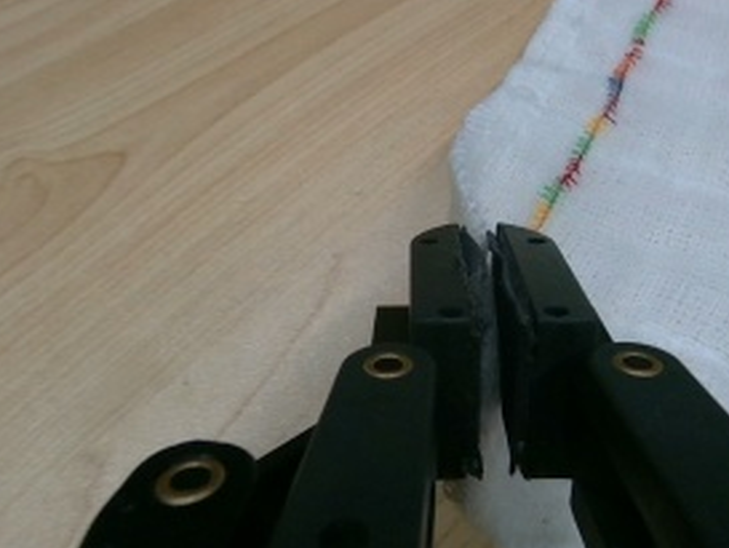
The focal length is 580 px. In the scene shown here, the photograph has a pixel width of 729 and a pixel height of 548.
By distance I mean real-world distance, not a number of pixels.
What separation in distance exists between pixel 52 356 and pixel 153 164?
5.4cm

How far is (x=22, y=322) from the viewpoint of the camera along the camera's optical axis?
0.136 meters

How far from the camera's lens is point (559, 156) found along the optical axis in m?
0.148

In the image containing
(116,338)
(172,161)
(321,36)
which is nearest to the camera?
(116,338)

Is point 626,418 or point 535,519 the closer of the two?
point 626,418

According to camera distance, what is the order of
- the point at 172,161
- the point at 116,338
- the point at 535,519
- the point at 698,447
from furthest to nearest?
the point at 172,161, the point at 116,338, the point at 535,519, the point at 698,447

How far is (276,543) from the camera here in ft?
0.169

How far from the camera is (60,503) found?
11.6cm

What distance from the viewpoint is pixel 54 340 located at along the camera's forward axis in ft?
0.437

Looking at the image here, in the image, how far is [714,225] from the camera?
0.428ft

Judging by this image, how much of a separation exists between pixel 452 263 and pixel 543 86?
0.301 feet

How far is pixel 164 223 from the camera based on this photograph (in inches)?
5.79

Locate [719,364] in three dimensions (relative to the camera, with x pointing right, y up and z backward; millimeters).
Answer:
(72, -18, -109)

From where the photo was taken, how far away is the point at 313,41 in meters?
0.177

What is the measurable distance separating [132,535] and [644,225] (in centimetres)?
12.2

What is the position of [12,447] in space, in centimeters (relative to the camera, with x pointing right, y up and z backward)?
(-6.9, -3.4, -12.2)

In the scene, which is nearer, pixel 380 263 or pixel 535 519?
pixel 535 519

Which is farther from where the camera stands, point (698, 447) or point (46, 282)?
point (46, 282)

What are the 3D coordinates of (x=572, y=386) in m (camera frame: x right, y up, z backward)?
(0.029, -0.016, -0.078)

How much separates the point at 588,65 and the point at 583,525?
0.451 ft

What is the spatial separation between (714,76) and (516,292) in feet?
0.409

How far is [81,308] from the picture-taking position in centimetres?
13.7
